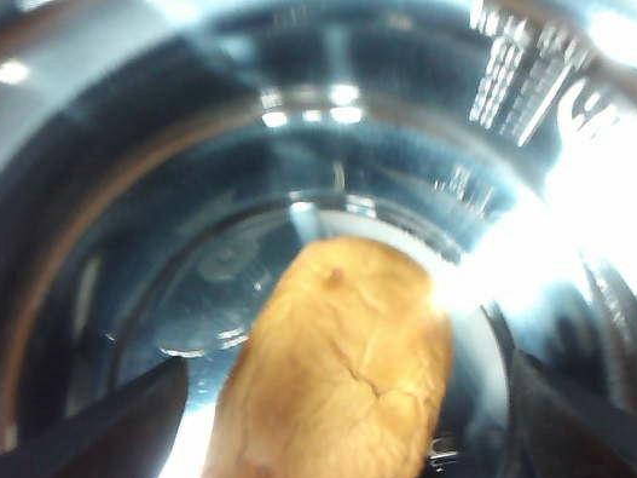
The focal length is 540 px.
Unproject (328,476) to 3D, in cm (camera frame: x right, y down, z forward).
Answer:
(0.2, 4.9, 11.3)

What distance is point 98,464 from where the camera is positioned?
8.9 centimetres

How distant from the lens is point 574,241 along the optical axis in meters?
0.149

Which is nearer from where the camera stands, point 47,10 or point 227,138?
point 47,10

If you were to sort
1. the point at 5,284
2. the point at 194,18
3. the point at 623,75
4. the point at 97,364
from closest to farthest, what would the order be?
1. the point at 623,75
2. the point at 194,18
3. the point at 5,284
4. the point at 97,364

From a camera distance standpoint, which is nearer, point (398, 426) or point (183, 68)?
point (398, 426)

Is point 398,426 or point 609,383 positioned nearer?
point 398,426

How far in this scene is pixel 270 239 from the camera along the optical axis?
0.195 metres

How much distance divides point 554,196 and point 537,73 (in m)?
0.037

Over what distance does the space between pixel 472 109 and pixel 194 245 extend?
0.346ft

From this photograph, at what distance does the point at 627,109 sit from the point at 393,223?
88mm

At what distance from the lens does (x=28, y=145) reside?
149 millimetres

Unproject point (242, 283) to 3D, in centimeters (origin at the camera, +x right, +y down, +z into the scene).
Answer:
(-2.7, 1.6, 19.3)

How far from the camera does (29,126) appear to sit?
0.146 metres

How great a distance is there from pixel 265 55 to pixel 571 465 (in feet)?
0.408

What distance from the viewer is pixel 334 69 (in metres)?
0.158

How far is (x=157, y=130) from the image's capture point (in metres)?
0.168

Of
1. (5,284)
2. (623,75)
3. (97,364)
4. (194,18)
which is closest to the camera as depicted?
(623,75)

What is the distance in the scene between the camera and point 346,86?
0.533ft

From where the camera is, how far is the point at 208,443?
0.121 metres

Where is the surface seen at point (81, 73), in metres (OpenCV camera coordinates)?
(-0.060, -0.042, 0.143)

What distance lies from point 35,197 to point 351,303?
0.321 feet

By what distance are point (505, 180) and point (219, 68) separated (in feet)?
0.292
